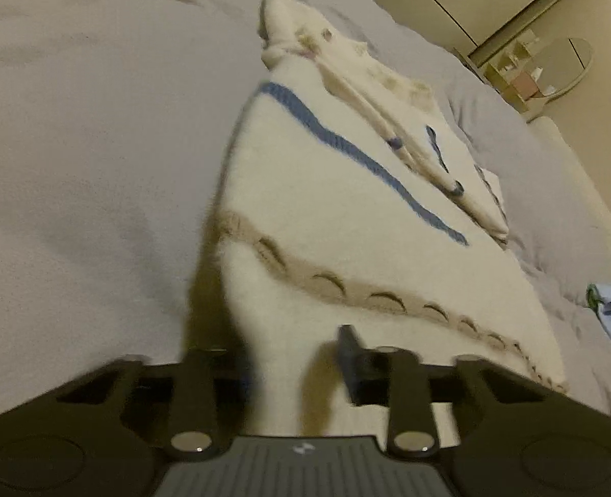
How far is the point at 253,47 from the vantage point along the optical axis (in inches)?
11.08

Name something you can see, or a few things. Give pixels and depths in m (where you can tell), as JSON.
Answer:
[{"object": "grey bedspread", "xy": [54, 119], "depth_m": 0.124}, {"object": "cream knit sweater", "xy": [361, 200]}]

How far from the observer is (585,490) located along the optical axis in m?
0.04

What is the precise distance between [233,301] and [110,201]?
59 millimetres

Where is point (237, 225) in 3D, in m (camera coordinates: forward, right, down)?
(0.150, -0.027, -0.009)

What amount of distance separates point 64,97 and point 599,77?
2.07 meters

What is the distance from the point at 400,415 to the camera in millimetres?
69

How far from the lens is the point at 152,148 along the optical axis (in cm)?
15.4

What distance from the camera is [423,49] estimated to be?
91.8 centimetres

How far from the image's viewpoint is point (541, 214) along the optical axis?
69.7cm

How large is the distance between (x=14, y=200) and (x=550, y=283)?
0.78 meters

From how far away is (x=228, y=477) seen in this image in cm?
5.2

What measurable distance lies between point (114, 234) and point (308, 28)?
15.36 inches

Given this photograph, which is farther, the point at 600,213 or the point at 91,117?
the point at 600,213

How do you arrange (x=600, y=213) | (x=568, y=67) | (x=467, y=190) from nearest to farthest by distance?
(x=467, y=190) < (x=600, y=213) < (x=568, y=67)

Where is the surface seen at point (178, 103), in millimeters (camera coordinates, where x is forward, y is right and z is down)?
(181, -67, -76)

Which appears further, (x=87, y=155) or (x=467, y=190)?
(x=467, y=190)

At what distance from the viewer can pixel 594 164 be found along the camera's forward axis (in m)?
1.25
